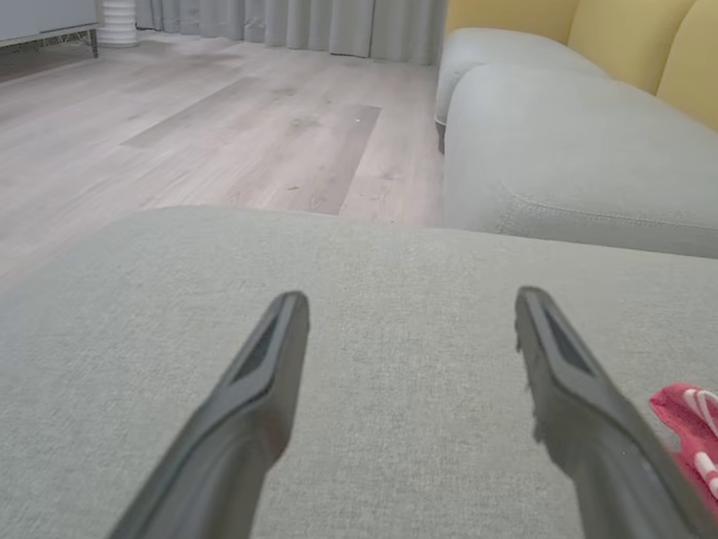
What's the distance to the spot at pixel [189, 20] from the camera position, in m? Roughly is fine.
Depth: 3.8 metres.
What's the camera's distance to the spot at pixel [177, 313], in m? Roughly is fine.
Roughly 0.3 metres from the viewpoint.
Camera-to-spot at pixel [465, 18] range, in m? Roughly is fine.
I'd say 2.8 metres.
What's the distance from my viewpoint to the spot at pixel [117, 80], in m? Roughly is fine.
2.4 metres, roughly.
